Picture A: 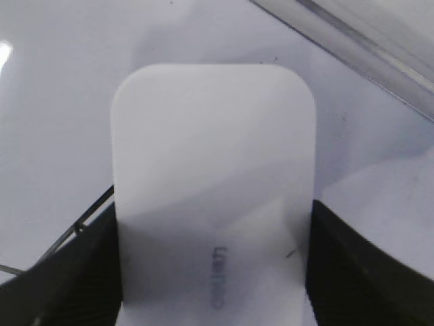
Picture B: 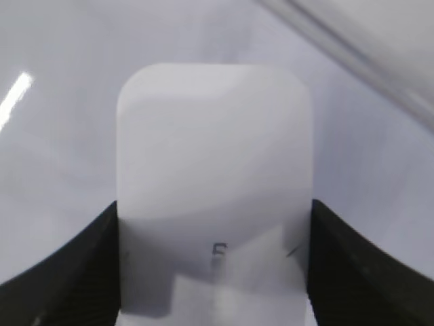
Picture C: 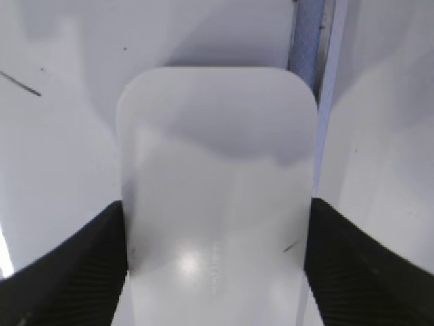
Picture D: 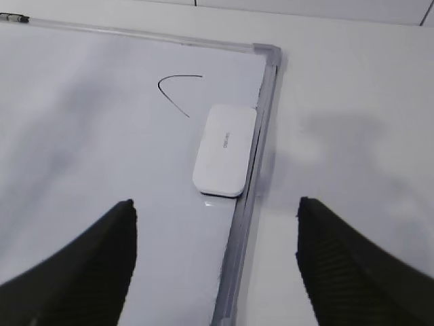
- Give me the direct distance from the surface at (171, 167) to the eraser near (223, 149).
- ~74 millimeters.
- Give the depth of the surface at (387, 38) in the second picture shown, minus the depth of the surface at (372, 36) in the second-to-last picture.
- 68 millimeters.
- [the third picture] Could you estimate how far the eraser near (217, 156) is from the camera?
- ~101 millimeters.
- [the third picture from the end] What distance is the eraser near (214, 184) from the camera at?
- ~100 millimeters.
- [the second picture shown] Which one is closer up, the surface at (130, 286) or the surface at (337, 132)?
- The surface at (130, 286).
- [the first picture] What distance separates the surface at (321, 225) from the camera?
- ~97 millimeters.
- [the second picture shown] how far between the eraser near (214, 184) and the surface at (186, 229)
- ~16 millimeters.
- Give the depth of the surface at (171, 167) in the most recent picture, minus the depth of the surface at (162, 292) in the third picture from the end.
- 309 millimeters.
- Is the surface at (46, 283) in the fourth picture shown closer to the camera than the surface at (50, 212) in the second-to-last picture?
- Yes.
